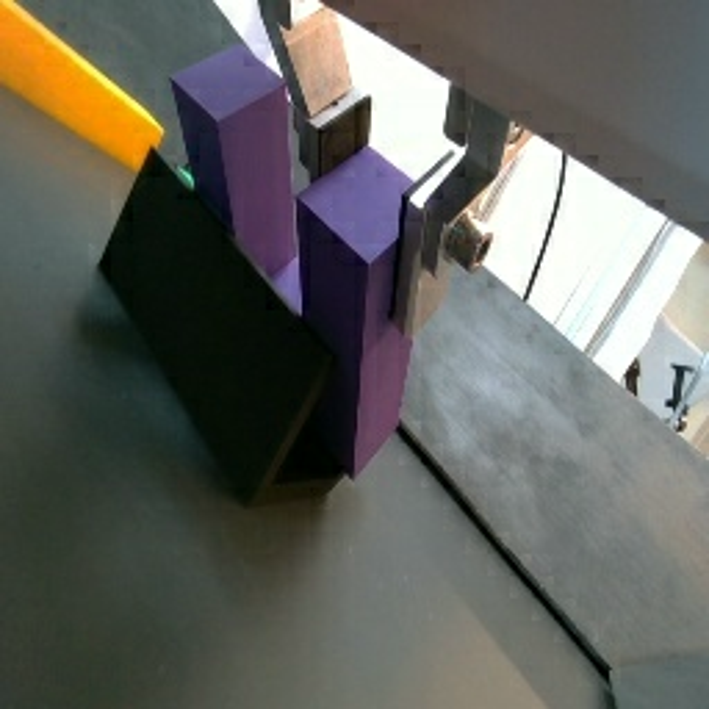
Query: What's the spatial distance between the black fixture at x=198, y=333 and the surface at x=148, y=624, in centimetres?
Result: approximately 8.9 centimetres
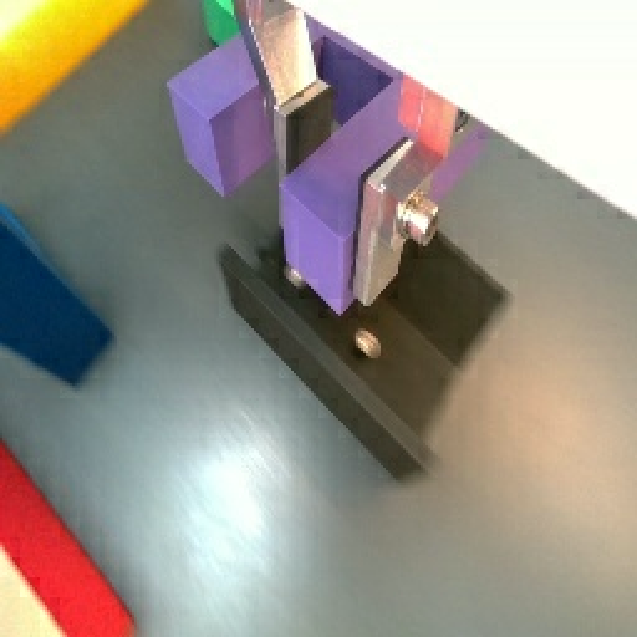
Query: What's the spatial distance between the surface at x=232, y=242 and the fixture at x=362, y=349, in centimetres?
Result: approximately 9.5 centimetres
